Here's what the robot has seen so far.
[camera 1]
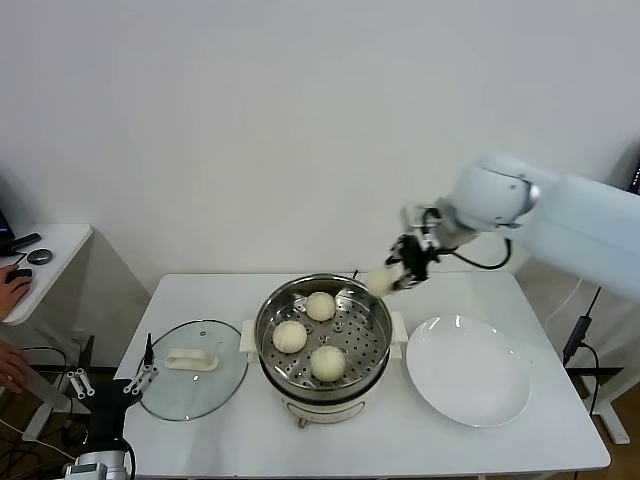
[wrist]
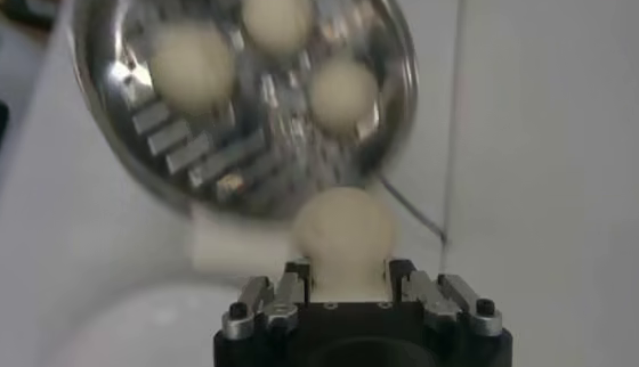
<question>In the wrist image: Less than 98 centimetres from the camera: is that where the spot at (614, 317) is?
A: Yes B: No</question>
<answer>A</answer>
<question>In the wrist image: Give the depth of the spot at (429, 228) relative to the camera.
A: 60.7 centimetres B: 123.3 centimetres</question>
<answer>A</answer>
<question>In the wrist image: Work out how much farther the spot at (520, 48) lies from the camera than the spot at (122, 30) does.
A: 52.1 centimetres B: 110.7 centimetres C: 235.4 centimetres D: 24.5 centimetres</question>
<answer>D</answer>
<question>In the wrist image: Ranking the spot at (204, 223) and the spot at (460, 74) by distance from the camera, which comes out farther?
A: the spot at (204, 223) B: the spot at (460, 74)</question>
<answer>B</answer>
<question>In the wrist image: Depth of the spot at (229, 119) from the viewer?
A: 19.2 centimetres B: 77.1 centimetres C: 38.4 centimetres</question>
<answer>C</answer>
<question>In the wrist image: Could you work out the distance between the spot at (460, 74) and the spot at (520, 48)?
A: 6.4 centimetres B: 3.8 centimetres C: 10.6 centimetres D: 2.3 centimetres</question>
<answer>C</answer>
